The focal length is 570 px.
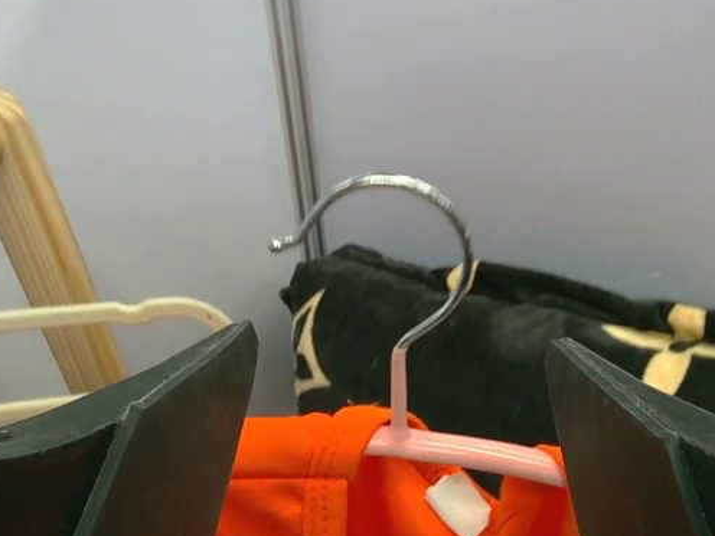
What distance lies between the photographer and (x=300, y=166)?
78.4 centimetres

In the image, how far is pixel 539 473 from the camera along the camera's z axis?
173 millimetres

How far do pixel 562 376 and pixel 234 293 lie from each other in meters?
0.664

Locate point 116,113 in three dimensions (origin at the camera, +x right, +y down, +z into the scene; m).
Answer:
(-0.239, -0.154, 0.577)

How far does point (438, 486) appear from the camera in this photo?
198 millimetres

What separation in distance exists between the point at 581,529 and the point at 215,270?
2.138 ft

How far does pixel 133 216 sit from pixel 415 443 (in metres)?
0.515

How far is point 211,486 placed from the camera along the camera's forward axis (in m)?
0.119

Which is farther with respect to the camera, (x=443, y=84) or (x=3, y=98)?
(x=443, y=84)

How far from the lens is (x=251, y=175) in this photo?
742mm

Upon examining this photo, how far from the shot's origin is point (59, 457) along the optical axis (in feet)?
0.224

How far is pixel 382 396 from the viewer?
1.828 feet

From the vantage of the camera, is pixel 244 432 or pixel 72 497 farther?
pixel 244 432

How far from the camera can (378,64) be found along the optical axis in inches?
26.69

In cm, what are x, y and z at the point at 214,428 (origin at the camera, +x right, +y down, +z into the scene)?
(-3.0, 3.4, 12.0)

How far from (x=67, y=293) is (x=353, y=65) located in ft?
1.487

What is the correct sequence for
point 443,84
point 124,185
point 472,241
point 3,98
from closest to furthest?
point 3,98 → point 124,185 → point 443,84 → point 472,241

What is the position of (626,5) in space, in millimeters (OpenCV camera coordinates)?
(253, -248, 509)

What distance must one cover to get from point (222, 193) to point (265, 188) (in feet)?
0.239

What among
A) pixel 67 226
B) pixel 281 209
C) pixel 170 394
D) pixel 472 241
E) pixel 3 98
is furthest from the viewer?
pixel 281 209

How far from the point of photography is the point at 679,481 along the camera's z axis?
0.241ft

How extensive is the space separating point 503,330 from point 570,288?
0.084 meters

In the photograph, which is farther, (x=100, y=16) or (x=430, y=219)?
(x=430, y=219)
